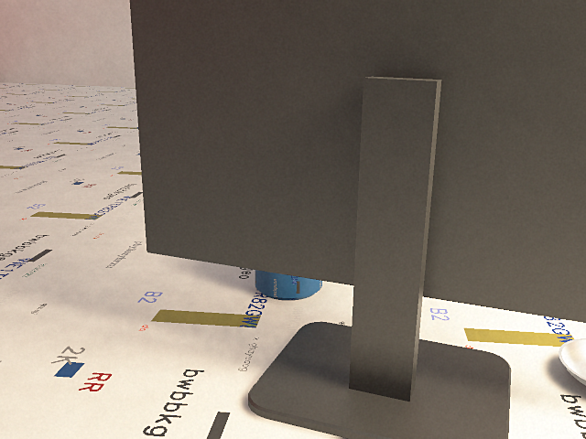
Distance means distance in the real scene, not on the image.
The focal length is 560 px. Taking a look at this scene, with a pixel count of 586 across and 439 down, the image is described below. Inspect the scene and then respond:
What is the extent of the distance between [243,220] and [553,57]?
0.959 feet

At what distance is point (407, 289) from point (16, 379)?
1.210 feet

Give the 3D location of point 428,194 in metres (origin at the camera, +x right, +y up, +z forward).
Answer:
(0.106, 0.020, 0.434)

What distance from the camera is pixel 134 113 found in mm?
2479

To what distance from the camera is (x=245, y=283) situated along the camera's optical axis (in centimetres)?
74.5

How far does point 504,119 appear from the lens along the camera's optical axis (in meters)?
0.415

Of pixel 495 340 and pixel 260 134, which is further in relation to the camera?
pixel 495 340

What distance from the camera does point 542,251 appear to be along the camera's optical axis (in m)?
0.431

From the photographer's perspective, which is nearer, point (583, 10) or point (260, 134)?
point (583, 10)

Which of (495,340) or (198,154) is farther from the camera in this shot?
(495,340)

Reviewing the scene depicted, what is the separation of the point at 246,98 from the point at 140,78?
0.354 ft

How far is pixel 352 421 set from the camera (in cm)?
45.7

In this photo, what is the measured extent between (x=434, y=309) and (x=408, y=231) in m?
0.267

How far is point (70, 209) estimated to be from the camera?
41.89 inches

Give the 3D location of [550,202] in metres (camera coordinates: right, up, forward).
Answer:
(0.197, 0.013, 0.419)

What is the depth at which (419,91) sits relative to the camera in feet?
1.338

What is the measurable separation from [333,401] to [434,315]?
22.6 centimetres

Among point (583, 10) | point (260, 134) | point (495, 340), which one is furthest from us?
point (495, 340)

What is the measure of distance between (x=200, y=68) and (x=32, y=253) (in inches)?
19.36

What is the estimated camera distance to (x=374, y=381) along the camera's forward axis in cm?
48.8

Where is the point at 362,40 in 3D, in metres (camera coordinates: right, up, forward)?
(0.054, 0.141, 0.440)

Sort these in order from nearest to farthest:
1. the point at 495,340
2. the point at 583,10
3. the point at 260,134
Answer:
the point at 583,10
the point at 260,134
the point at 495,340

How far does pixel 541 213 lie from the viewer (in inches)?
16.67
